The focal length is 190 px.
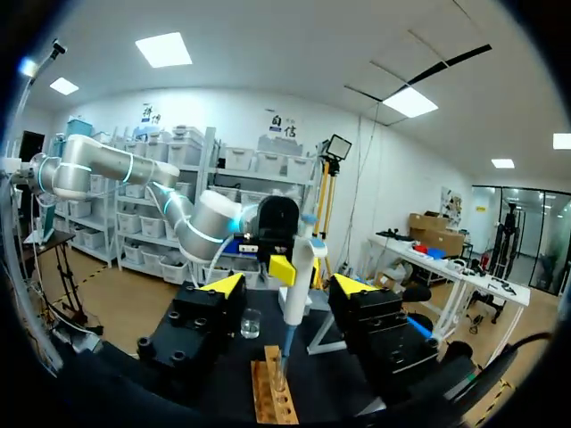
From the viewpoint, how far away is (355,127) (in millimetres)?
2611

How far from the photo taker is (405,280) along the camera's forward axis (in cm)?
256.4

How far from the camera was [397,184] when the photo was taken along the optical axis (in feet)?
9.436

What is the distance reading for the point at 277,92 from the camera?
2305mm

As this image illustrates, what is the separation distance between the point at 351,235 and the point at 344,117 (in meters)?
1.824

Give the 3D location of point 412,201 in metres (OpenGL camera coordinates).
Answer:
(2.308, 0.141, -2.991)

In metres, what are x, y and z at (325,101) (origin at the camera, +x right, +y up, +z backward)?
(0.521, 1.572, -2.404)

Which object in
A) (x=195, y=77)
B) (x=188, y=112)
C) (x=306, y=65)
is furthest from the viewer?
(x=188, y=112)

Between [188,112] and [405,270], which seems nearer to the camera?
[188,112]

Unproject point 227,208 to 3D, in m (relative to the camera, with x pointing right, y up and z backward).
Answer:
(-0.137, 0.001, -0.403)

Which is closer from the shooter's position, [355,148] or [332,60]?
[332,60]

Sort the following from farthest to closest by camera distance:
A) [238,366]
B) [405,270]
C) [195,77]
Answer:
1. [405,270]
2. [195,77]
3. [238,366]

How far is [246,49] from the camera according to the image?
1.381 m

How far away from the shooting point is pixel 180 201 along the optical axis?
505 millimetres

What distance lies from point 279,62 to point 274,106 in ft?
2.454

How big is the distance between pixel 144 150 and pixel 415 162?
13.988 feet

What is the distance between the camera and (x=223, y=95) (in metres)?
2.173

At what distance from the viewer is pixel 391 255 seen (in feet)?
9.442

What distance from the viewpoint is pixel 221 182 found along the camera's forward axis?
2181mm

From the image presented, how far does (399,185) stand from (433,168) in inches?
48.42

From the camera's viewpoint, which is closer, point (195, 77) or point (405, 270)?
point (195, 77)

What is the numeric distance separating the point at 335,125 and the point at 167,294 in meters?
3.094

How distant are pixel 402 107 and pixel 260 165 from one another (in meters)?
2.100
